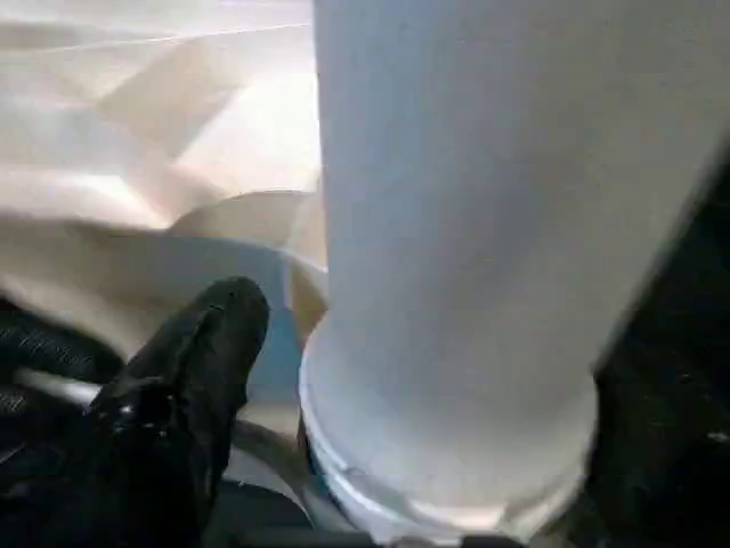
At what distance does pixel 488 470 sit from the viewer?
8.2 cm

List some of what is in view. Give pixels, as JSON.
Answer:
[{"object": "leg", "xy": [457, 230]}]

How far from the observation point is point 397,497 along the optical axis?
84 millimetres
